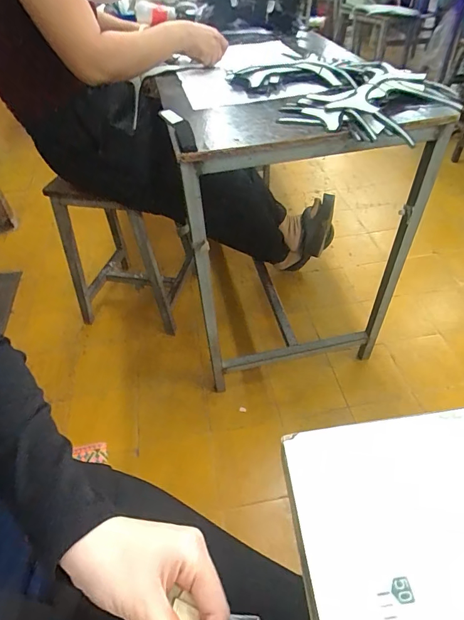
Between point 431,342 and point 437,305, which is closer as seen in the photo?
point 431,342

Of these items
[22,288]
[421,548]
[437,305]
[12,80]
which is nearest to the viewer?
[421,548]

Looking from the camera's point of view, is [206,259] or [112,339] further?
[112,339]

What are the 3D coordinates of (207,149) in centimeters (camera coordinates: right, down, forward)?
(-3.7, -25.0, 60.3)

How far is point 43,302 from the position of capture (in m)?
1.483

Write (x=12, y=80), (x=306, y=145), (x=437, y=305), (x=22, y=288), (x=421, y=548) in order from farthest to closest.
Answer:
(x=22, y=288) > (x=437, y=305) > (x=12, y=80) > (x=306, y=145) > (x=421, y=548)

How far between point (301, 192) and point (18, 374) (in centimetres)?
150.6

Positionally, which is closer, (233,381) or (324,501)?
(324,501)

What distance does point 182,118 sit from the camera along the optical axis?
69.3cm

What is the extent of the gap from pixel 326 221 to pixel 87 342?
2.957ft

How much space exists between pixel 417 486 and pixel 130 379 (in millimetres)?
1038

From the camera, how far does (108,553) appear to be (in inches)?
9.62

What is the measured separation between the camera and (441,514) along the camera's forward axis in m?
0.222

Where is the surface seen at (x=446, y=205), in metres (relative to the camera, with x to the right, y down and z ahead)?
(0.872, -0.425, 1.527)

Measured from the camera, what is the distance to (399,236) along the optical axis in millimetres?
828

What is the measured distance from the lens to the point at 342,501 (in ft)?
0.761

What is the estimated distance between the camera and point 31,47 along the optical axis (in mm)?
771

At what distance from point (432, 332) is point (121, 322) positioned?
1.026 m

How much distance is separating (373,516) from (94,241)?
4.586 feet

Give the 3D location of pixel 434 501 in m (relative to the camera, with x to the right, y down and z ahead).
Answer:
(0.123, 0.117, 0.227)

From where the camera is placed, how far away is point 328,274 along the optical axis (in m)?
1.396

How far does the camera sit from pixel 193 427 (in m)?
1.077

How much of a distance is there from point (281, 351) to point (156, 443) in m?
0.428
